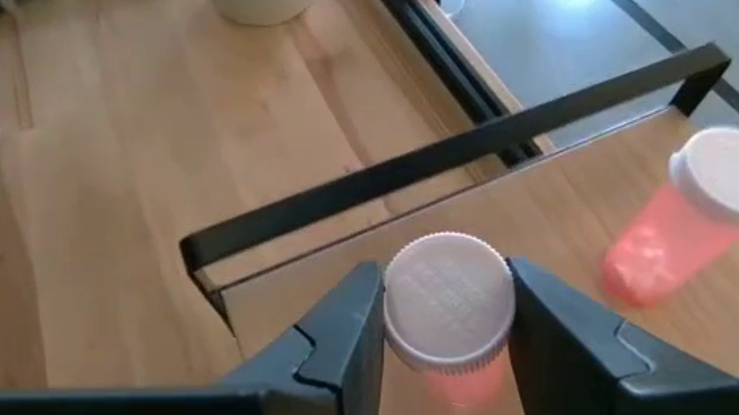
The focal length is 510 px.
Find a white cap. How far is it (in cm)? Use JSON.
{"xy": [449, 287], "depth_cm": 9.5}
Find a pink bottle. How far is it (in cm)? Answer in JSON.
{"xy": [731, 186], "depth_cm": 12.1}
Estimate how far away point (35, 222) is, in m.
0.345
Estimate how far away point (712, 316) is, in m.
0.174
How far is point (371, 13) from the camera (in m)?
0.486
